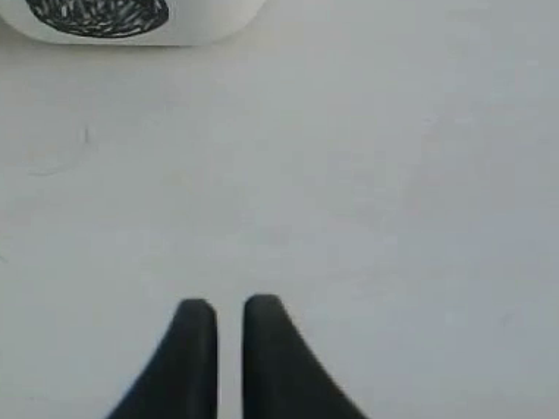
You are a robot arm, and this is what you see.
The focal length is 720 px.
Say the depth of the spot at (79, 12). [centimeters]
Approximately 34.1 cm
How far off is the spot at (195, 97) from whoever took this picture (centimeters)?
Approximately 38.4 cm
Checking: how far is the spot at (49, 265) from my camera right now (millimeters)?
Approximately 358 mm
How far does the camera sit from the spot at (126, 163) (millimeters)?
Approximately 373 mm
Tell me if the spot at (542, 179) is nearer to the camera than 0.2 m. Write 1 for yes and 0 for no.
0
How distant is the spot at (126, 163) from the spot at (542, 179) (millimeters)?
Approximately 211 mm
